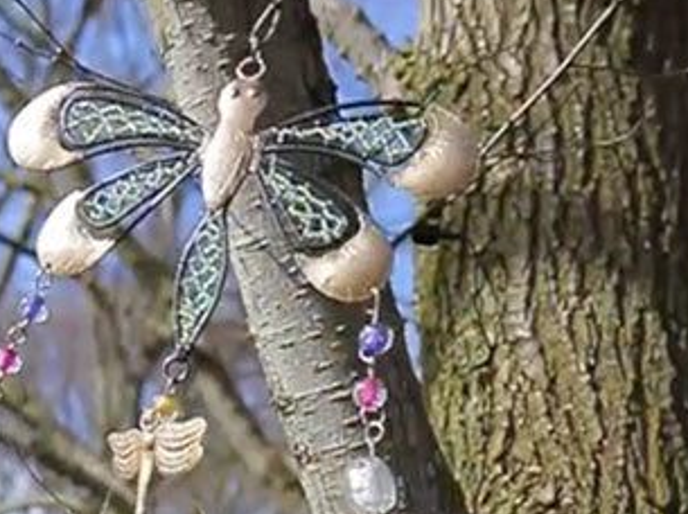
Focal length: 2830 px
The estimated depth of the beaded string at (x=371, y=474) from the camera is 0.94 m.
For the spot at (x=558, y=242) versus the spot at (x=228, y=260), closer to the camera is the spot at (x=228, y=260).
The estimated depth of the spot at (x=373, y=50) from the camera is 1.33 m.
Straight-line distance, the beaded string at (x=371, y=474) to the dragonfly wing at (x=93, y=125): 0.15 m.
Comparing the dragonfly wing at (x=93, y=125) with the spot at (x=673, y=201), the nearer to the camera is the dragonfly wing at (x=93, y=125).
